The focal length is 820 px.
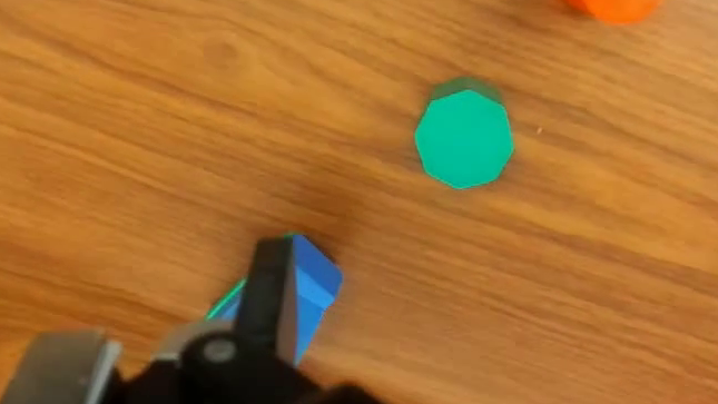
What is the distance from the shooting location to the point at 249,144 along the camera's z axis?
0.38 m

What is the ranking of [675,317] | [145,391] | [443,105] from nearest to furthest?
[145,391] → [443,105] → [675,317]

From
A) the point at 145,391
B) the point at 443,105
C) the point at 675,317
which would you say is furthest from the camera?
the point at 675,317

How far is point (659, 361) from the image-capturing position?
385mm

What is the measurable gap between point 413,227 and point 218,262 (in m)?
0.10

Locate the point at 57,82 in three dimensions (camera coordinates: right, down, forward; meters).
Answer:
(-0.141, -0.056, 0.385)

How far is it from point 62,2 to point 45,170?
0.268 ft

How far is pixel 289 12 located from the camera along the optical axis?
36.1 cm

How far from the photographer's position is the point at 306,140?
377mm

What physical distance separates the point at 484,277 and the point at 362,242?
0.198ft

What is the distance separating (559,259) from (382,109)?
4.24 inches

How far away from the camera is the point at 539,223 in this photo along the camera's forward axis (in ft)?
1.22

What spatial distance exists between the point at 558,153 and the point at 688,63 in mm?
66

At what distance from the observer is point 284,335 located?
134 mm

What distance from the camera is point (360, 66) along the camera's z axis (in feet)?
1.19

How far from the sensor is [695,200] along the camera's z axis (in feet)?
1.18

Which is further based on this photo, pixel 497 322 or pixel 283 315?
pixel 497 322

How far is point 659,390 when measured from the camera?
1.276 feet

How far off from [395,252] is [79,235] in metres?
0.16

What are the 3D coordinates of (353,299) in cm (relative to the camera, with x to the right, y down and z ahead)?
(-0.2, 4.7, 39.8)

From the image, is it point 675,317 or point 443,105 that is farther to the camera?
point 675,317

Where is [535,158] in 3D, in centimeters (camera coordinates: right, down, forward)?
(8.0, -2.0, 36.4)

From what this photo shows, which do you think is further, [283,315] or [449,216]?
[449,216]
